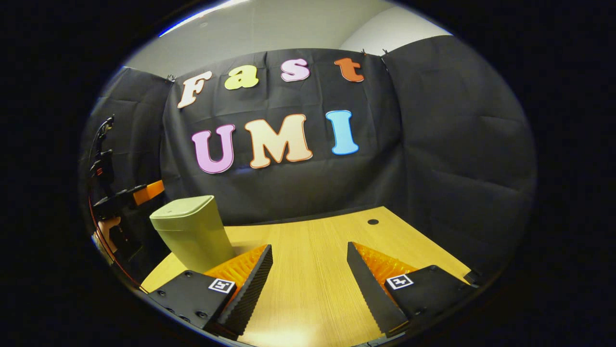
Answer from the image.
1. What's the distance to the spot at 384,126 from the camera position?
817mm.
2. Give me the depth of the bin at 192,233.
317mm.
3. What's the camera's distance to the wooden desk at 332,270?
428mm.
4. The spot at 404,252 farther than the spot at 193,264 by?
72mm.
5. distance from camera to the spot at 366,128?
825mm.
